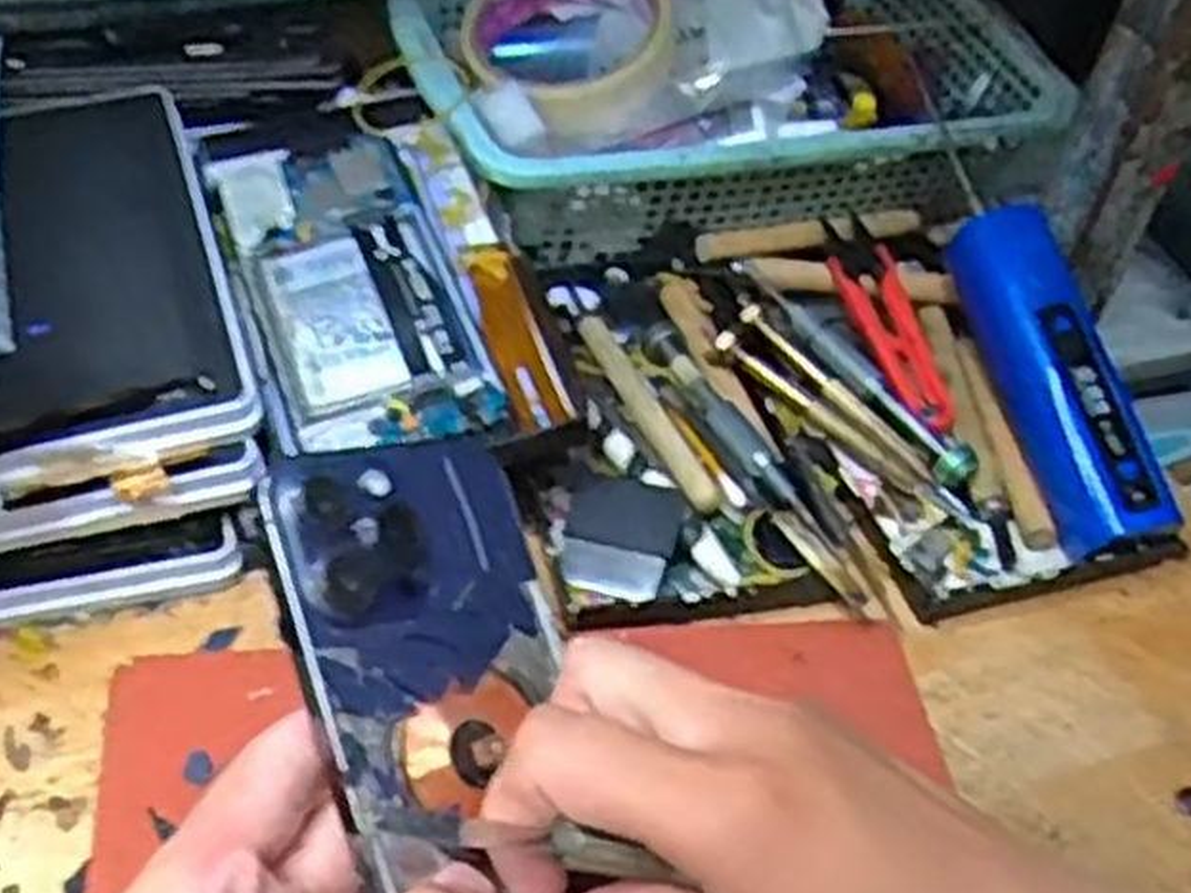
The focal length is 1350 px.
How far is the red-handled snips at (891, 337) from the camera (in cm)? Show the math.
Edges: (873, 243), (952, 431)
True size ≈ 7.9 cm
Size in the image = sqrt((952 - 873)^2 + (431 - 243)^2) = 204 px
Depth = focal length * true size / size in the image = 1350 * 7.9 / 204 = 52.3 cm
